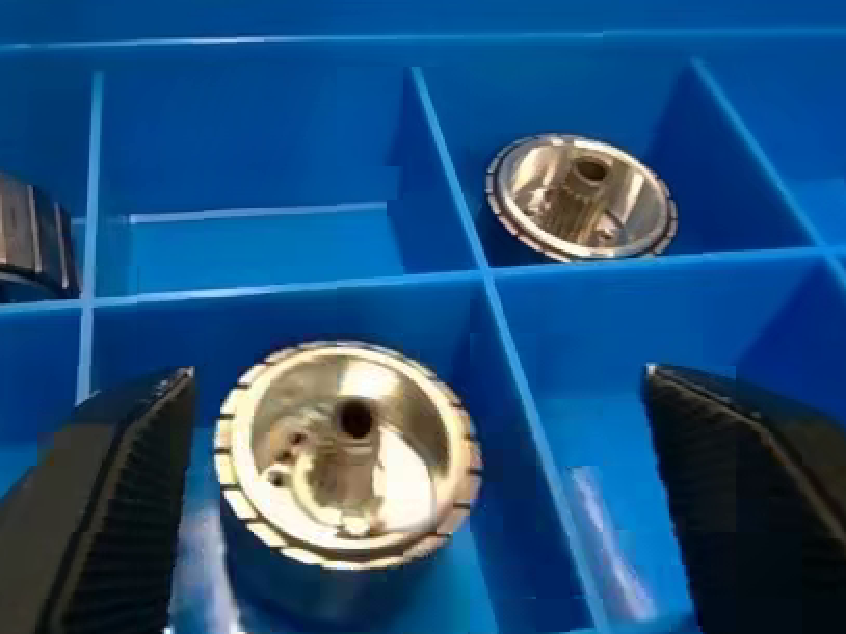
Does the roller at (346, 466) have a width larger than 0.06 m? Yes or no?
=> no
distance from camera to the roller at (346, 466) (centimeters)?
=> 11.3 cm
